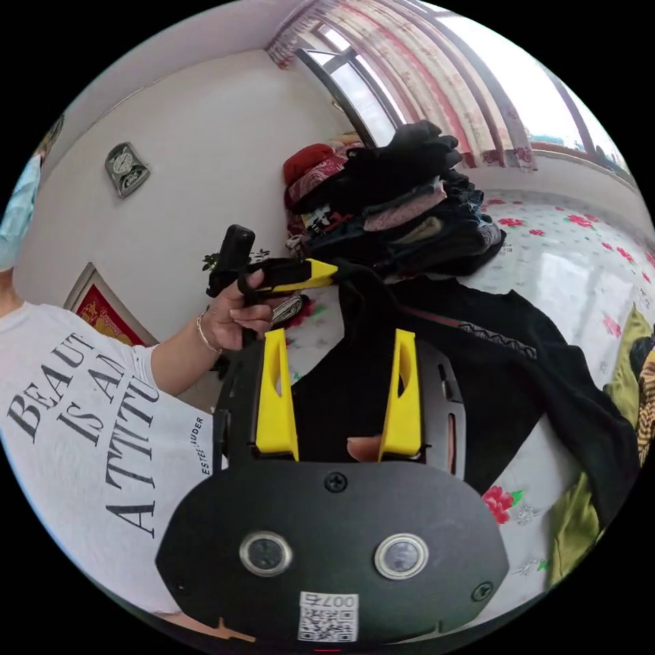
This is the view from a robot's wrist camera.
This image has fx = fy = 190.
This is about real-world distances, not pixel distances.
spatial distance the spot at [280, 203] to the spot at [458, 293] - 1.60 metres
nearest to cam (the spot at [271, 171]|the spot at [447, 295]) - The spot at [447, 295]
Euclidean distance the spot at [490, 348] to the spot at [447, 295] - 0.24 metres
distance camera to the spot at [423, 194] - 0.43 metres
